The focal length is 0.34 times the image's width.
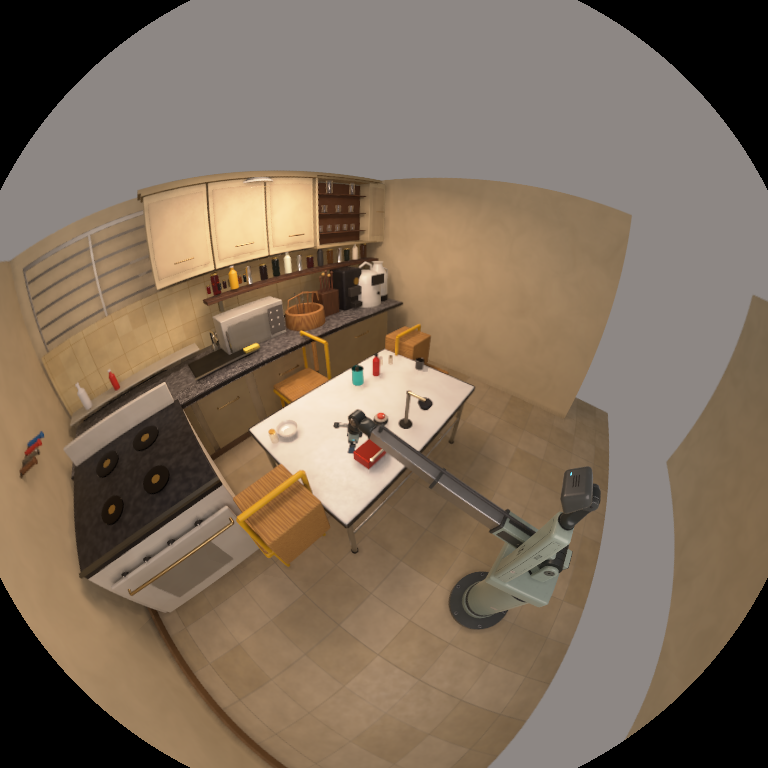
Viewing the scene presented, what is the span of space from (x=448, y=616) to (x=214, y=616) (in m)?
1.743

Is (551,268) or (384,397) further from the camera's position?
(551,268)

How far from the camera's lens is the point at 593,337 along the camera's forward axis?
230.0cm

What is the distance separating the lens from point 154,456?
122.0cm

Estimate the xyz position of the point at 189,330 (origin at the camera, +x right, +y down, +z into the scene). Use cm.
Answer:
(-208.9, -57.5, 219.9)

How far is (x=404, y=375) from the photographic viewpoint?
7.842 ft

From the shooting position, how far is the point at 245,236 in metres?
2.000

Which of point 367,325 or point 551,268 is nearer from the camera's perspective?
point 551,268

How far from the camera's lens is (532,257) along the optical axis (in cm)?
239.5

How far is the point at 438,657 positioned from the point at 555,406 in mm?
3187

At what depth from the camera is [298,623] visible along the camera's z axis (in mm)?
1191

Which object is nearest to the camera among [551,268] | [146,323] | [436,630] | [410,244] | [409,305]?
[436,630]

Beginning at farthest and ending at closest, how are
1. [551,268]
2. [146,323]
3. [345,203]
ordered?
1. [345,203]
2. [551,268]
3. [146,323]

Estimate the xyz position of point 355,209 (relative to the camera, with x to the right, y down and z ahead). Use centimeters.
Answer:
(-40.3, -247.0, 308.1)

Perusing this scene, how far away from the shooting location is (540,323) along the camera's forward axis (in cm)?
269.9

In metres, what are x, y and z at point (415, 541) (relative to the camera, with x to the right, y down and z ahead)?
(0.252, 1.261, 1.803)

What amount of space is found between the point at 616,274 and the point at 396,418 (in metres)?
2.803

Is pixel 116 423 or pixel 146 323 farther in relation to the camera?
pixel 146 323

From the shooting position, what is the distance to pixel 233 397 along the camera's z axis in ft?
7.569

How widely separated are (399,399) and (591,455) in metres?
2.591

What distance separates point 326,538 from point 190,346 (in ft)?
7.647

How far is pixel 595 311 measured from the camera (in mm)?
2163

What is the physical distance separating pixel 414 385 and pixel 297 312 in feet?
5.836
